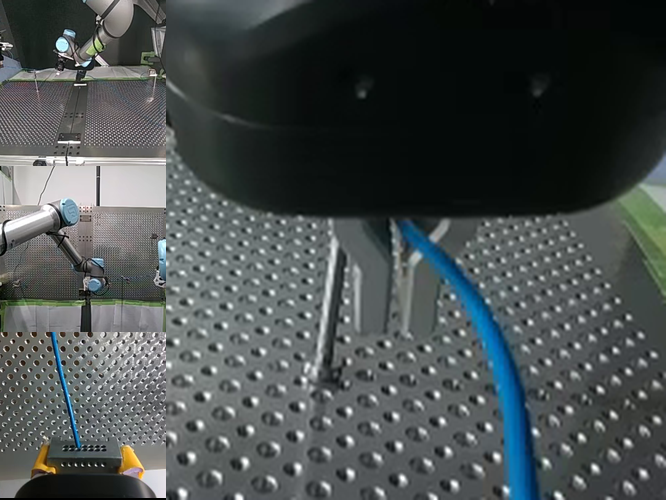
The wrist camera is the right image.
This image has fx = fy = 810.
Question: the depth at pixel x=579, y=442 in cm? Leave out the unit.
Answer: 35.1

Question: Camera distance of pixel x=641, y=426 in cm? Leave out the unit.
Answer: 36.8

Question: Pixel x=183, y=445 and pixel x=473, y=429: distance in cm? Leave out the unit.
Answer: 12.0

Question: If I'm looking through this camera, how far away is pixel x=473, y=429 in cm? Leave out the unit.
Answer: 34.1

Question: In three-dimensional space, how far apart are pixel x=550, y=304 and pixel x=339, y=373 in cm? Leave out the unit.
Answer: 15.7

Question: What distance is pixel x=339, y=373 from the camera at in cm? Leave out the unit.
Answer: 35.8

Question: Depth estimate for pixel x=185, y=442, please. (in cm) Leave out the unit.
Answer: 29.9

